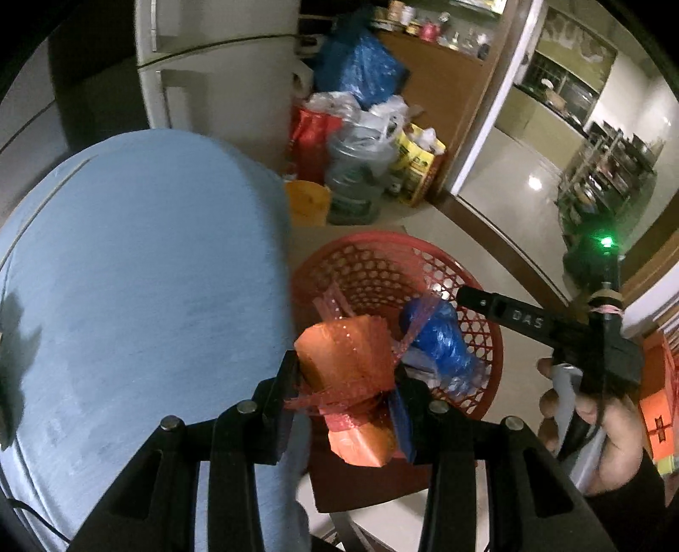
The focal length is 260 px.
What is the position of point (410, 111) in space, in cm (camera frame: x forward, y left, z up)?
(93.4, -31.8, 79.9)

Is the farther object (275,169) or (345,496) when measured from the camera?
(275,169)

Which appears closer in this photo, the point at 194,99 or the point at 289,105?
the point at 194,99

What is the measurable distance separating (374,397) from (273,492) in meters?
0.092

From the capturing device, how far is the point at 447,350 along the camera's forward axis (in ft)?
0.831

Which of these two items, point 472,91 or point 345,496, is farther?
point 472,91

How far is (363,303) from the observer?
374mm

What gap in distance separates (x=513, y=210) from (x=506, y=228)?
11.34 inches

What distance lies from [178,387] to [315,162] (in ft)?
3.147

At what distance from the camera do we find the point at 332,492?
0.255 metres

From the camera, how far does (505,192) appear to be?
60.08 inches

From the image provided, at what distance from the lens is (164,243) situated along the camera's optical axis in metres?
0.194

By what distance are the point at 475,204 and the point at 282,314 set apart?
153.1 centimetres

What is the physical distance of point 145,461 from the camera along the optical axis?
0.152 feet

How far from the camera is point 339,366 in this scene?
0.328 feet

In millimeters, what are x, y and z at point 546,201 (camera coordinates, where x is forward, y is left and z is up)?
(1673, -1851, 798)

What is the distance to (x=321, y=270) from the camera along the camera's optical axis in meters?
0.280
